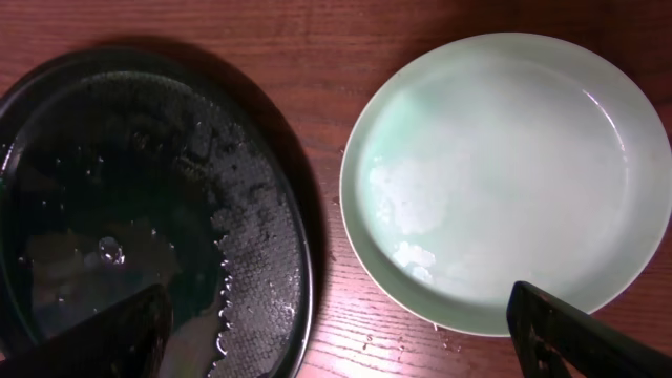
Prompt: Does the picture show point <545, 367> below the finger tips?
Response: Yes.

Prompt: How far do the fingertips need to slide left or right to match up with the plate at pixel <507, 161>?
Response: Right 114 millimetres.

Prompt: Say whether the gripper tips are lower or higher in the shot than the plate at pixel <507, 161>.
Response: Lower.

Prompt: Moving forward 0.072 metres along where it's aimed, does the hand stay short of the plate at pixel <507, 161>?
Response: Yes.

